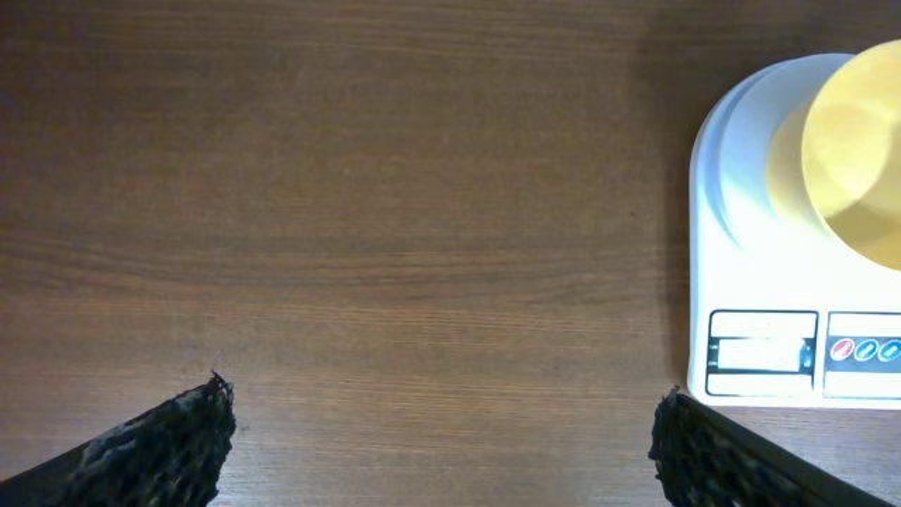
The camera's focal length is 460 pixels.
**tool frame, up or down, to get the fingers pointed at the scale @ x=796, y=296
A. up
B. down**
B. down

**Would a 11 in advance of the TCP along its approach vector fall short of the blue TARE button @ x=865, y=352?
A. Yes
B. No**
B. No

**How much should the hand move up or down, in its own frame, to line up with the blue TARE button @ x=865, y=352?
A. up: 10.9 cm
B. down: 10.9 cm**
B. down: 10.9 cm

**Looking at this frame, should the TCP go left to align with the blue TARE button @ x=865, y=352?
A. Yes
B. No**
B. No

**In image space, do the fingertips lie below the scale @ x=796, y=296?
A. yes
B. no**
A. yes

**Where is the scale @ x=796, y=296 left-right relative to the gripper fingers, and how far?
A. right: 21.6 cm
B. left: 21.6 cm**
A. right: 21.6 cm

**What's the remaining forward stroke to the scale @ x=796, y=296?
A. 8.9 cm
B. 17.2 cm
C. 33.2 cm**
B. 17.2 cm

